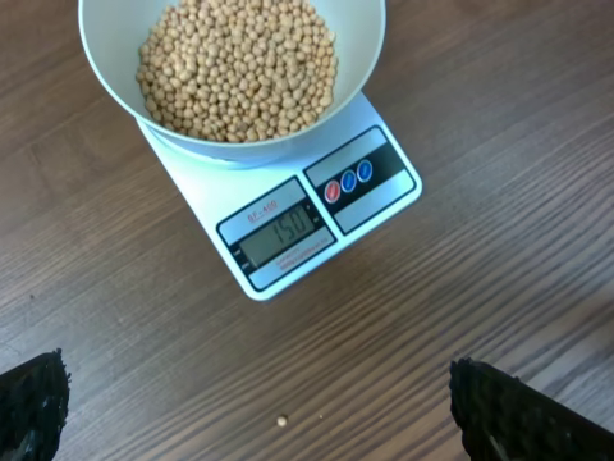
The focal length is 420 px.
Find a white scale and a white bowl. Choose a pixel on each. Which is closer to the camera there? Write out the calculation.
White scale: pixel (284, 211), depth ≈ 29.0 cm
White bowl: pixel (117, 21), depth ≈ 25.1 cm
Compare the depths: 25.1 < 29.0
Closer to the camera: white bowl
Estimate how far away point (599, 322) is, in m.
0.310
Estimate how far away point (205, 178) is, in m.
0.288
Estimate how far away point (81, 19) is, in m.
0.215
